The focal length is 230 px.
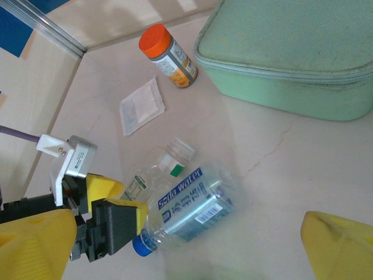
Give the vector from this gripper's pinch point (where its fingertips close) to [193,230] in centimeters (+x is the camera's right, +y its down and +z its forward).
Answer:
(0.8, 7.4, 17.9)

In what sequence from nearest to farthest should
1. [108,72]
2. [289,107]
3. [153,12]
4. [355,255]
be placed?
[355,255] → [289,107] → [153,12] → [108,72]

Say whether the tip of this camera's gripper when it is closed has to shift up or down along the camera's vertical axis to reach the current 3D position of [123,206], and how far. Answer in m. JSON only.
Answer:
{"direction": "down", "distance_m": 0.040}

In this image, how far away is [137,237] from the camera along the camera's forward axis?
0.307m

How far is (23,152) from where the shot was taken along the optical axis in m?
0.651

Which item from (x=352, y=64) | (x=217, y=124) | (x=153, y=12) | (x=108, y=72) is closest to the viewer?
(x=352, y=64)

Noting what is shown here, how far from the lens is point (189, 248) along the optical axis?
1.017 feet

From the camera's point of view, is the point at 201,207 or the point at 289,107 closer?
the point at 201,207

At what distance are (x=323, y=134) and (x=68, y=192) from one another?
0.314m

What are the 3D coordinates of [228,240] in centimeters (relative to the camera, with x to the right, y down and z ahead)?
(5.5, 12.6, 28.8)

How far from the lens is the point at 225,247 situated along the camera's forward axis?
0.287 meters

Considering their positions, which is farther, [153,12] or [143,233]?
[153,12]

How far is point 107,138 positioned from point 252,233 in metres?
0.352

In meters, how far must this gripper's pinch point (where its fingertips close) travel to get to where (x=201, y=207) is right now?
0.174

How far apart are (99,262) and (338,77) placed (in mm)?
426

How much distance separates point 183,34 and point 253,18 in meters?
0.239

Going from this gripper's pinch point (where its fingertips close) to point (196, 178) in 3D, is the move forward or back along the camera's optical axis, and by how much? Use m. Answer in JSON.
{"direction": "forward", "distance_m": 0.185}

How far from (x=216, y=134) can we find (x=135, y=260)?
0.230 metres

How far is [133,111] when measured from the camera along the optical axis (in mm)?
475

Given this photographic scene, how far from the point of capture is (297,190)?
267 millimetres

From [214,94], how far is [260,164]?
146 millimetres

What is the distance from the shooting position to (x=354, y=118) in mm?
259

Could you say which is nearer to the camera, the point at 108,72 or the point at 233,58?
the point at 233,58

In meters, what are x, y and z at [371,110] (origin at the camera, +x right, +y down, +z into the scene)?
(0.210, -0.034, 0.256)

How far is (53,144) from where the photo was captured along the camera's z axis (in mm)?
274

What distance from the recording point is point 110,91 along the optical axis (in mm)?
557

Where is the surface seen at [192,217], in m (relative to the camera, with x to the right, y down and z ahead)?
(0.008, 0.089, 0.264)
